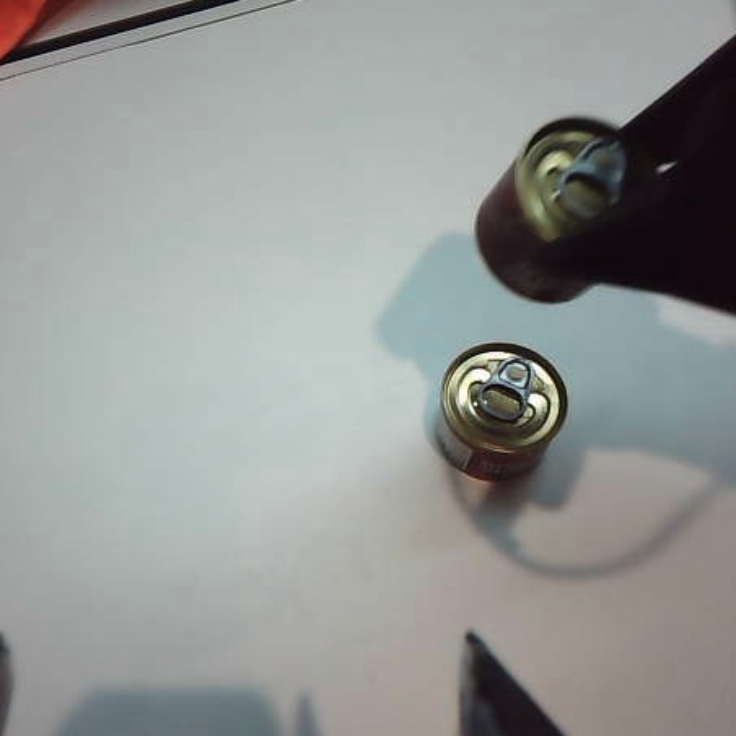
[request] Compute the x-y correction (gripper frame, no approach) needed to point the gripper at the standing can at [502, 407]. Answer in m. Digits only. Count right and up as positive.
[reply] [0.09, -0.08]
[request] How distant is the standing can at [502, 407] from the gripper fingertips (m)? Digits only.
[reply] 0.22
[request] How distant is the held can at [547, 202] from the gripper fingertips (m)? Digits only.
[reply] 0.19
